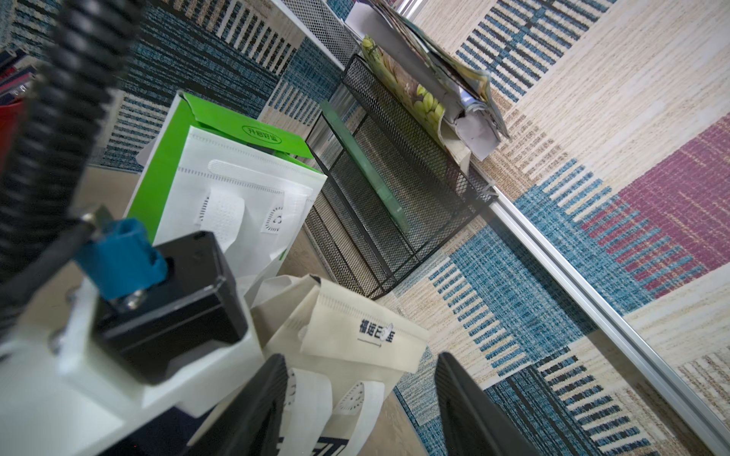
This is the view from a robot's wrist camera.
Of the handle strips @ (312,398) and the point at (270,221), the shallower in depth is the handle strips @ (312,398).
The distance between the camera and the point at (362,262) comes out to 0.615 metres.
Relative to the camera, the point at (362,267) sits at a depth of 0.613 metres.
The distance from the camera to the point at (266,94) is 0.536 metres.
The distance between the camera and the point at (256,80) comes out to 0.506 metres.
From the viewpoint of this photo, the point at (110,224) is 0.063 metres away.
